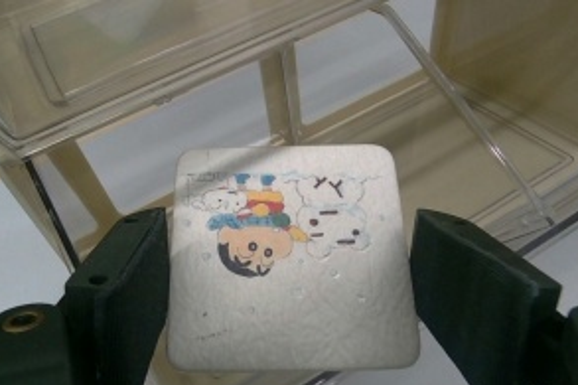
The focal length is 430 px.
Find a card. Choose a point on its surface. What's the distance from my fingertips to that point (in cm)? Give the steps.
Where the fingertips would meet: at (298, 244), depth ≈ 11.2 cm
Card: at (292, 299), depth ≈ 9.0 cm
Forward = object depth - fingertip depth = 9.0 - 11.2 = -2.2 cm
Right of the fingertips ≈ -0.3 cm
Down from the fingertips ≈ 1.1 cm
Straight-line distance = √(forward² + right² + down²) = √((-2.2)² + (-0.3)² + 1.1²) = 2.5 cm
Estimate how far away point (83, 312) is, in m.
0.068
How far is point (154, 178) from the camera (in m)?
0.289
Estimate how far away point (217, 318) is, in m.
0.090
